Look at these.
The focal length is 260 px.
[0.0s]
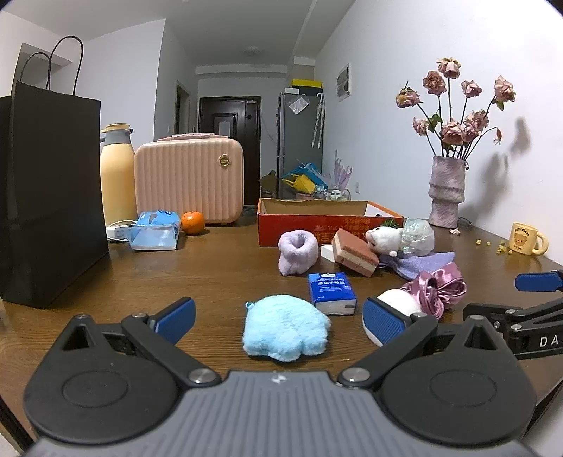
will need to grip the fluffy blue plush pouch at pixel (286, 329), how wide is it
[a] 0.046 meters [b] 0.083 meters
b
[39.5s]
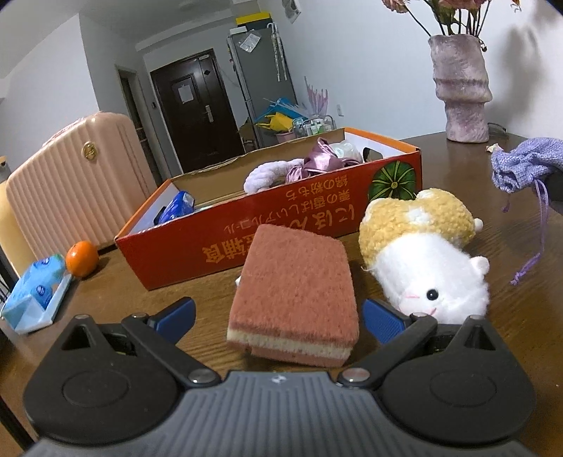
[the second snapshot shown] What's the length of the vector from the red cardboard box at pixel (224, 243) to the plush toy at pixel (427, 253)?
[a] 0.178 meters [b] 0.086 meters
a
